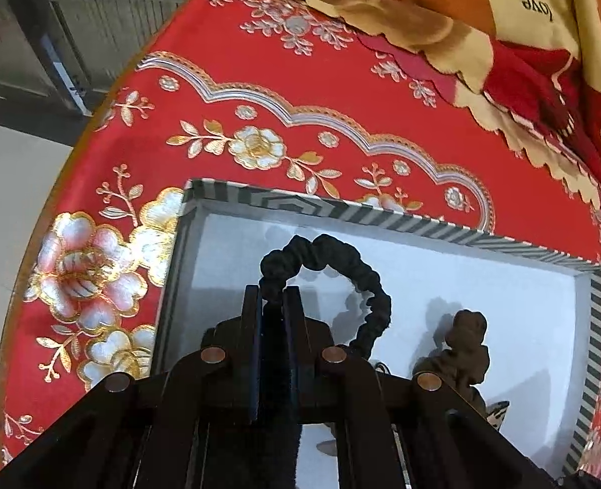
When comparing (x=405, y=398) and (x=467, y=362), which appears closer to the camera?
(x=405, y=398)

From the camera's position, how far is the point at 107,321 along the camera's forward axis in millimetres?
126

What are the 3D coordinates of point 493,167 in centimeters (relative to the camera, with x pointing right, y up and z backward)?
(15.6, 5.7, -20.6)

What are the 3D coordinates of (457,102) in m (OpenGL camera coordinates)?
(0.131, 0.111, -0.210)

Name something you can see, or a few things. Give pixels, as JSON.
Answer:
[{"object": "black ruffled hair tie", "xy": [354, 269]}]

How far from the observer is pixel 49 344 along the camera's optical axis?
0.355 ft

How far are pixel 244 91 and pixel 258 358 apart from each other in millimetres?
156

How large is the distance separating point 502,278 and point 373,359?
110mm

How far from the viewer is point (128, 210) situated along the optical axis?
0.137 metres

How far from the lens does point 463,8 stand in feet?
0.659

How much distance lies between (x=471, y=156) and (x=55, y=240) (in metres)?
0.271

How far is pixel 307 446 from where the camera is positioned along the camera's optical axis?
0.133 meters

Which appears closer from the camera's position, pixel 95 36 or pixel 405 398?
pixel 405 398

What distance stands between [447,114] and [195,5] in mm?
209

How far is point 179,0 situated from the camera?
46.4 cm

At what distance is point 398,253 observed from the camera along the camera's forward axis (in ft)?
0.539

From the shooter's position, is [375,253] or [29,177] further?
[29,177]

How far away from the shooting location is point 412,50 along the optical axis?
0.690 ft
